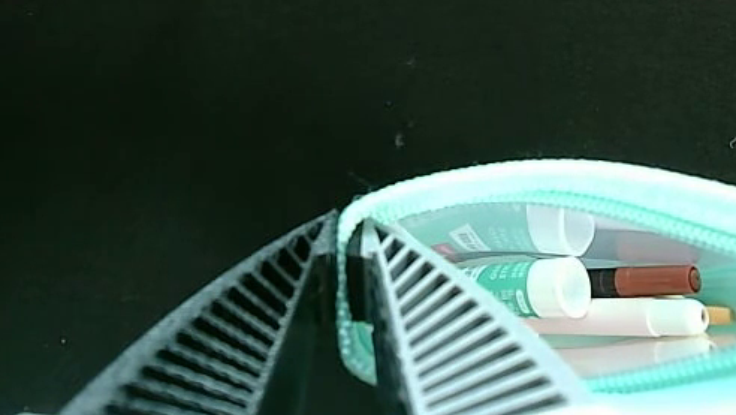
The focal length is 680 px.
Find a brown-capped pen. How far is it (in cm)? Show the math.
Pixel: (646, 279)
Edge pixels: (592, 284), (699, 279)
Apparent span = √((699 - 592)² + (284 - 279)²) = 107 px
Real span ≈ 2.6 cm
Distance from the camera = focal length · real span / apparent span = 680 · 2.6 / 107 = 16.5 cm
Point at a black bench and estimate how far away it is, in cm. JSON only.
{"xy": [229, 2], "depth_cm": 26.8}
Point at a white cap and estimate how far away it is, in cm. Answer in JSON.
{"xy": [563, 288], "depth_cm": 16.7}
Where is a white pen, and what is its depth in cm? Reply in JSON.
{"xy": [620, 318], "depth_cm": 16.8}
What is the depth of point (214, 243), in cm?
25.2
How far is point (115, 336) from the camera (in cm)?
24.4
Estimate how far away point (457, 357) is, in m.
0.094
